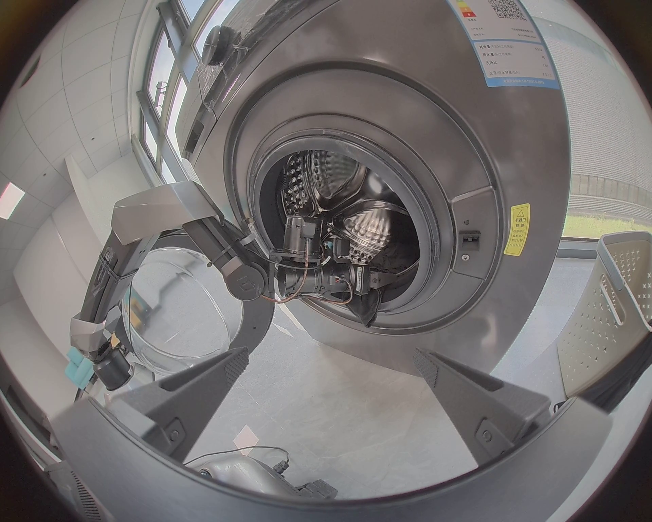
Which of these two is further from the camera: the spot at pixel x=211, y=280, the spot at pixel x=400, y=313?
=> The spot at pixel x=211, y=280
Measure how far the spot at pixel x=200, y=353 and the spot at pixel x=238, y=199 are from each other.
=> 0.404 m
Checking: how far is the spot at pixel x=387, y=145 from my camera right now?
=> 0.144 m
